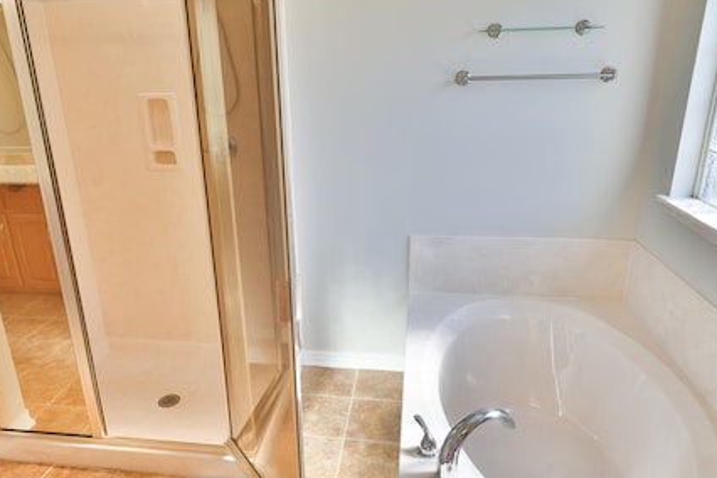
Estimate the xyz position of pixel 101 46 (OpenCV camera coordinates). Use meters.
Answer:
(-1.17, -0.88, 2.37)

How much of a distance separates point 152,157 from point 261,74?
1.27 metres

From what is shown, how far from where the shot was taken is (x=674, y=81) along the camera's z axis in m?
2.07

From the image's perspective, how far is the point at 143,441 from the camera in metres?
2.04

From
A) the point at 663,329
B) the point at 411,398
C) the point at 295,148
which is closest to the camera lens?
the point at 411,398

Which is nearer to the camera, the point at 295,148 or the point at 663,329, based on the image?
the point at 663,329

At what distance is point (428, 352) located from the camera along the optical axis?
6.57ft

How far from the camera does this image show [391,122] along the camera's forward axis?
2.33m

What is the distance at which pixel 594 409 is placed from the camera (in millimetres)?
2091

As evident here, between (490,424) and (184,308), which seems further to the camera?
(184,308)

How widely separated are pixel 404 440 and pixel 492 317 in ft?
3.08

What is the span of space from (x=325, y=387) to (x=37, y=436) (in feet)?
4.07

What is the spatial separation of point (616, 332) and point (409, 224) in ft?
3.16

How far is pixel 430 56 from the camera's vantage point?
222 centimetres

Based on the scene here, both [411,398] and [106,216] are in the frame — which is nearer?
[411,398]

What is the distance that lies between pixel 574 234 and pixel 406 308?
84 cm

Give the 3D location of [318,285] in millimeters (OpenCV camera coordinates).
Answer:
(-201, 232, 2628)

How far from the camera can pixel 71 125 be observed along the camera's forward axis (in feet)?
8.13

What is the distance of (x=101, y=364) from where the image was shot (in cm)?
264

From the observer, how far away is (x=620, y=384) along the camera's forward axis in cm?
200

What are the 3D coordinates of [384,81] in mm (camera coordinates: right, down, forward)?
(109, -673, 2276)

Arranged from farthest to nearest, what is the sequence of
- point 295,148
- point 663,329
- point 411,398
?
point 295,148 → point 663,329 → point 411,398

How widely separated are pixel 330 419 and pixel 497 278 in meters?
1.00
